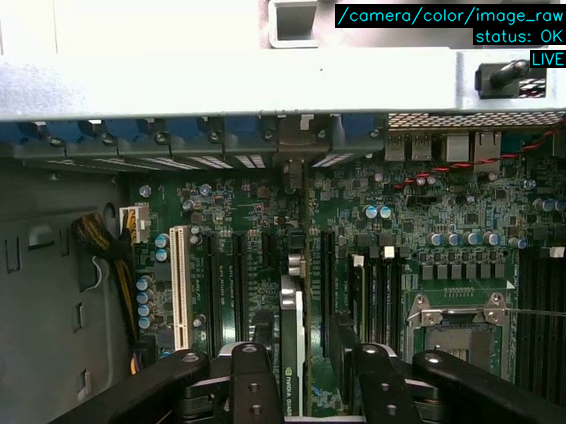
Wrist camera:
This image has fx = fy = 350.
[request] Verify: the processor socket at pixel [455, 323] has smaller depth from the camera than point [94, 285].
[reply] No.
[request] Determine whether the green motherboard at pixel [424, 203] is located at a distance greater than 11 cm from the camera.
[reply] Yes.
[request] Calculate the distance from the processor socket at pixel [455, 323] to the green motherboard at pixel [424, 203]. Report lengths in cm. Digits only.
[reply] 9.3
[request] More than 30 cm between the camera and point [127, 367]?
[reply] No.
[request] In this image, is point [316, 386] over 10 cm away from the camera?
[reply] Yes.
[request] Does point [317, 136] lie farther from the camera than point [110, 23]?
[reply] No.
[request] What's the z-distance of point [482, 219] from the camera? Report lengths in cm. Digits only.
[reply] 24.9
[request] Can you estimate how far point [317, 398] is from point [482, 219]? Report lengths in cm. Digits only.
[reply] 17.7
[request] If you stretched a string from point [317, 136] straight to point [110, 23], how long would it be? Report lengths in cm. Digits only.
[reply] 20.5
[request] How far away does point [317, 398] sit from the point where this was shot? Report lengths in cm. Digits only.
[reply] 25.3
